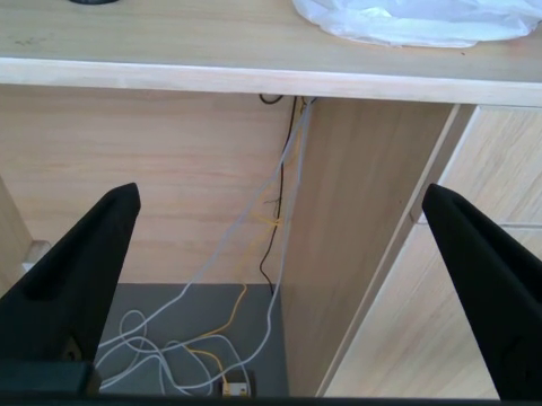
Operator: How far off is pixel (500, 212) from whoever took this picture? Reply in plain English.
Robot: Looks like 36.9 centimeters.
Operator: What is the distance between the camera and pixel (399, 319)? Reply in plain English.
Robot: About 50.7 centimeters.
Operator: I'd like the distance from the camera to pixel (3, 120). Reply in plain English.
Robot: About 81.1 centimeters.
